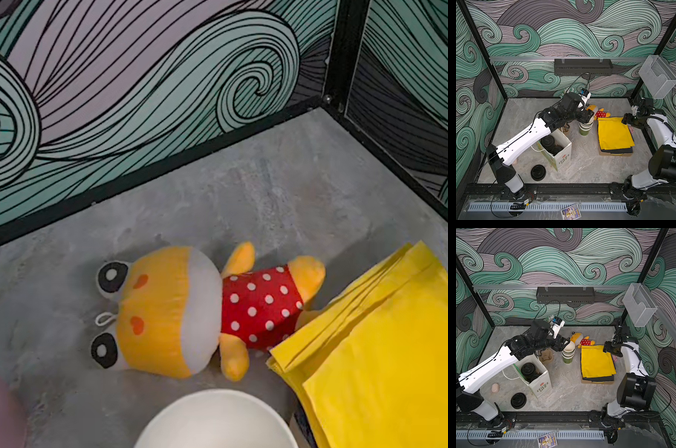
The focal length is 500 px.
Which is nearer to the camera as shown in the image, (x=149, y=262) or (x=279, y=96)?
(x=149, y=262)

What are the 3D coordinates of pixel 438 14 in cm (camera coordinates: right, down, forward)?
(27.0, -24.6, 62.4)

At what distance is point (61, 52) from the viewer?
56.9 cm

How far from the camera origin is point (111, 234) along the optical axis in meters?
0.60

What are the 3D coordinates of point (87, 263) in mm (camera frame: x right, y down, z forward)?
(-135, 44, 576)

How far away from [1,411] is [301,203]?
37.9 cm

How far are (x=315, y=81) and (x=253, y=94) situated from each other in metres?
0.12

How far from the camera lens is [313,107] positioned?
2.616 ft

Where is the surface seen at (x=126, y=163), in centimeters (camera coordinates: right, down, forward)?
(-11.0, -6.3, 68.5)

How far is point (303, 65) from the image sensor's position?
2.515 ft

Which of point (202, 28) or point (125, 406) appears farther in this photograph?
point (202, 28)

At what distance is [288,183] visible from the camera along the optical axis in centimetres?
66.1

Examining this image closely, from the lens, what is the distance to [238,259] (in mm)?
510

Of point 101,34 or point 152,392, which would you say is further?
point 101,34

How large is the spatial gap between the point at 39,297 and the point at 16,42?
0.716ft

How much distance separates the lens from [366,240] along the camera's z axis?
603mm

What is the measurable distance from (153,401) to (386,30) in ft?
1.79

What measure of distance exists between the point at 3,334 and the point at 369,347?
13.39 inches

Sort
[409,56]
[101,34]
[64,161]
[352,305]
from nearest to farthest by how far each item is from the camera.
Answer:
[352,305] < [101,34] < [64,161] < [409,56]

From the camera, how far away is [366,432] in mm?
393

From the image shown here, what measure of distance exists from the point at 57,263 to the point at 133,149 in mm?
172

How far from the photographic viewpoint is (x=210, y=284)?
472mm

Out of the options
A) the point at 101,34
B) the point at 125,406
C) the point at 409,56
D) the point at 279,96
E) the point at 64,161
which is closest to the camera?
the point at 125,406
